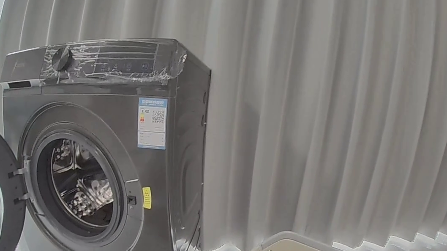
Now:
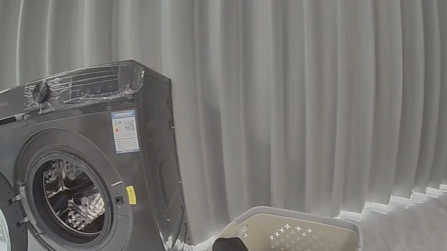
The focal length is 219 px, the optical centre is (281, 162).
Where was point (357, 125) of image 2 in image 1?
[399, 154]
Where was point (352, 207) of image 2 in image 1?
[376, 239]
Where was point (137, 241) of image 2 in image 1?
[145, 248]
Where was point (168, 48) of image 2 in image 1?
[214, 36]
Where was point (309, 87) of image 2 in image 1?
[358, 105]
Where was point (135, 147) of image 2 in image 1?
[160, 143]
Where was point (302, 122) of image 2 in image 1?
[344, 142]
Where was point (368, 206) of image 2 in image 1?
[391, 240]
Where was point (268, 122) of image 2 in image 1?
[308, 136]
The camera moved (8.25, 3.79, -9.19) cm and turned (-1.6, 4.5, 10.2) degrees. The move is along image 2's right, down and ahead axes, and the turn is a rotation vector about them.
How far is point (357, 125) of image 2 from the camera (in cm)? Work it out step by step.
In image 1: (399, 154)
Lens distortion: too large to triangulate
Depth ≈ 122.2 cm
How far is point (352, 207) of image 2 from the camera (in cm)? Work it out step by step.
In image 1: (376, 239)
Lens distortion: too large to triangulate
Depth ≈ 135.9 cm
